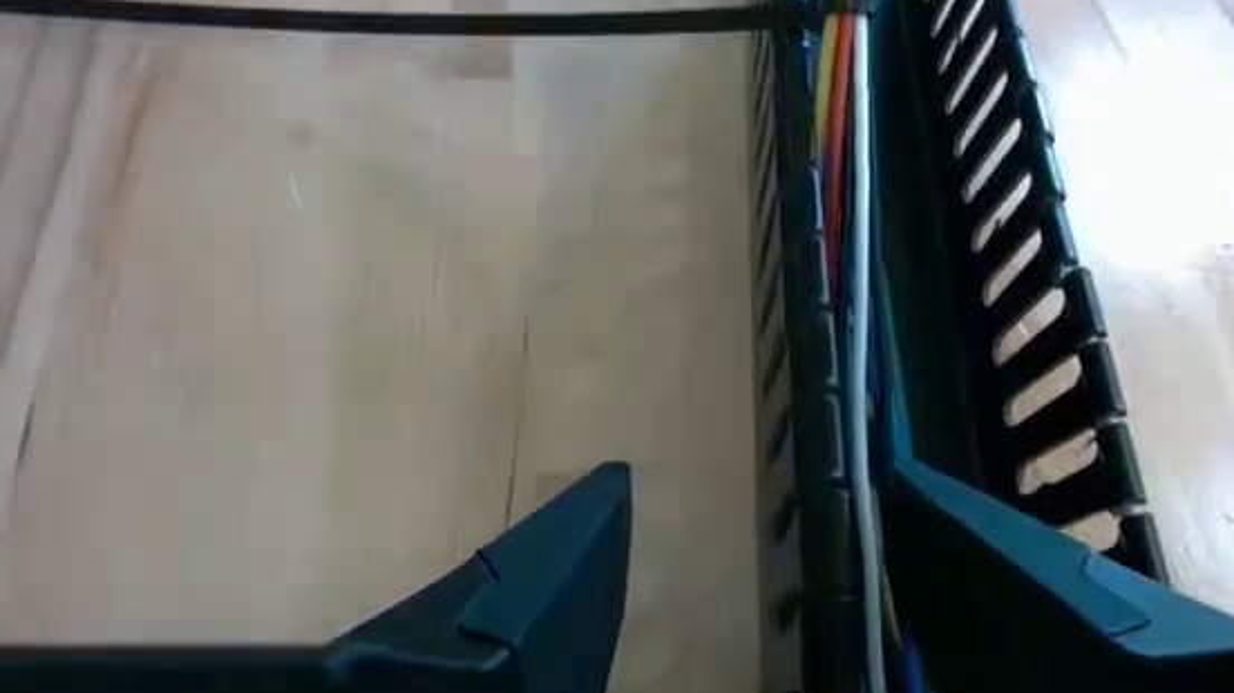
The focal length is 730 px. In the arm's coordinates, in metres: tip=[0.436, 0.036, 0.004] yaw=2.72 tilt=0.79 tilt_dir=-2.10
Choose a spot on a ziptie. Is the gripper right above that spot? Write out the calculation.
Ziptie: at (383, 23)
Going straight down, the gripper lands at: (785, 502)
Gap right in the image ~ -0.093 m
Gap up in the image ~ 0.132 m
Image right, in the arm's axes = (cos(yaw), sin(yaw)) = (cos(2.72), sin(2.72)) = (-0.912, 0.409)
Image up, in the arm's axes = (-sin(yaw), cos(yaw)) = (-0.409, -0.912)
Move = gap right * image right + gap up * image up = -0.093 * (-0.912, 0.409) + 0.132 * (-0.409, -0.912) = (0.031, -0.158) m
Goal = tip + move = (0.436, 0.036) + (0.031, -0.158) = (0.467, -0.122) m
Length of the move = sqrt(0.031**2 + (-0.158)**2) = 0.161 m
Lined up (within 0.02 m)? 0.161 >= 0.02, so no
